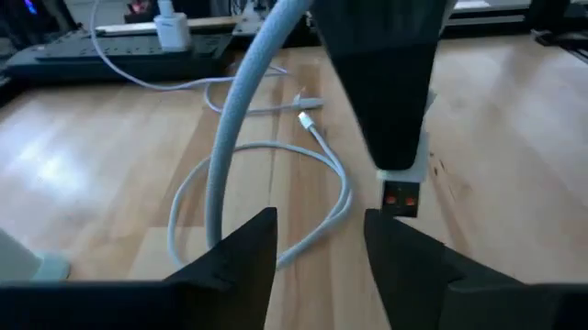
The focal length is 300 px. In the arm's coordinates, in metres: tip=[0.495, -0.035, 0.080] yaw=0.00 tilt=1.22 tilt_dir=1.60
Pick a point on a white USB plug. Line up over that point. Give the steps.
White USB plug: at (401, 194)
Where the gripper would land: (327, 317)
Offset right in the picture ≈ 0.026 m
Offset up in the picture ≈ -0.004 m
Picture right, in the arm's axes = (cos(yaw), sin(yaw)) = (cos(0.00), sin(0.00)) = (1.000, 0.000)
Picture up, in the arm's axes = (-sin(yaw), cos(yaw)) = (0.000, 1.000)
Move = offset right * picture right + offset up * picture up = 0.026 * (1.000, 0.000) + (-0.004) * (0.000, 1.000) = (0.026, -0.004) m
Goal = tip + move = (0.495, -0.035) + (0.026, -0.004) = (0.521, -0.039) m
Length of the move = sqrt(0.026^2 + (-0.004)^2) = 0.026 m
Lined up to begin with (within 0.02 m)? 0.026 >= 0.02, so no
